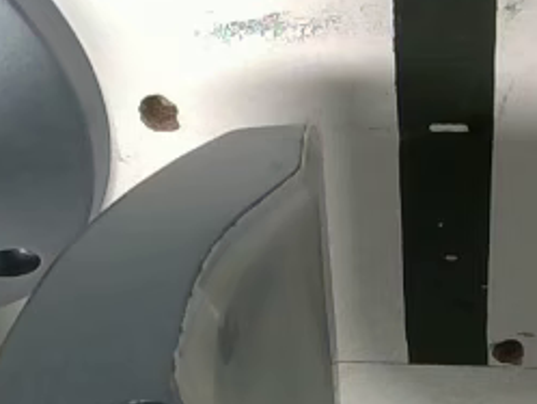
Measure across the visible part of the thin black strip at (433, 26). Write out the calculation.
True span ≈ 2.0 cm
Edge pixels: (393, 26), (494, 28)
Apparent span = sqrt((494 - 393)^2 + (28 - 26)^2) = 101 px
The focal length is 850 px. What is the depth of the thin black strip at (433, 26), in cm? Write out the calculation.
Distance from the camera = focal length * true span / apparent span = 850 * 2.0 / 101 = 16.8 cm
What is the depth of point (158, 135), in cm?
18.8
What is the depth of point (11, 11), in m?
0.17
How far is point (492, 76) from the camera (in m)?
0.17
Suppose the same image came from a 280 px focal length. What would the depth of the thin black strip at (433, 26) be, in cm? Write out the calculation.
Distance from the camera = focal length * true span / apparent span = 280 * 2.0 / 101 = 5.5 cm
